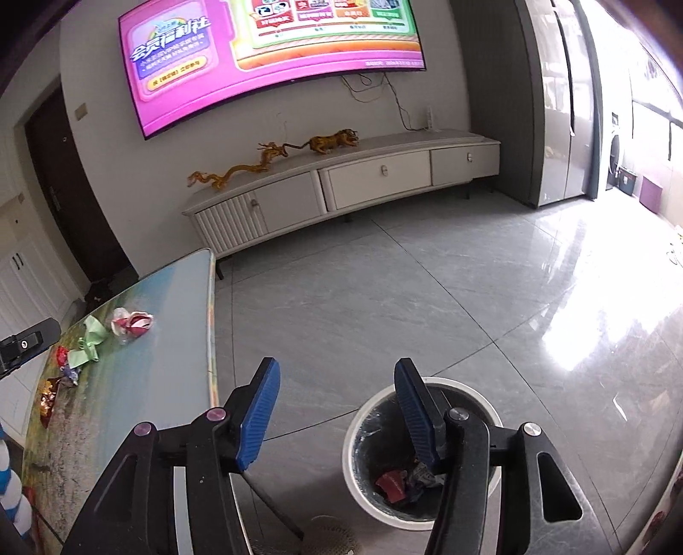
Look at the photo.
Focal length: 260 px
(1) From where this photo was taken, how far away is the spot at pixel (254, 243) in centimeters?
Solution: 119.5 centimeters.
(2) closer to camera: the spot at pixel (298, 507) or the spot at pixel (316, 170)?
Solution: Should be the spot at pixel (298, 507).
(3) Which sits closer to the camera, the spot at pixel (327, 431) or the spot at pixel (377, 115), in this frame?
Solution: Pretty sure it's the spot at pixel (327, 431).
(4) In terms of distance to the camera, which is greater: the spot at pixel (328, 226) or the spot at pixel (530, 278)?
Solution: The spot at pixel (328, 226), I'd say.
